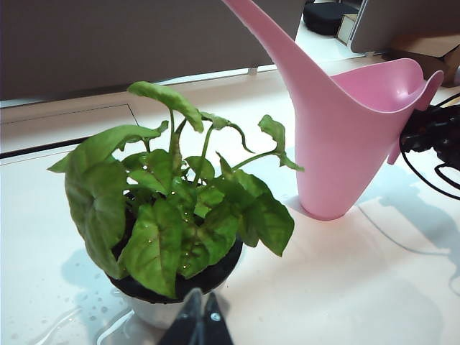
Input: How far do the arm's fingertips sit from the plant @ (x=190, y=219)?
a: 2.7 in
b: 1.4 in
c: 10.3 in
d: 5.3 in
Output: d
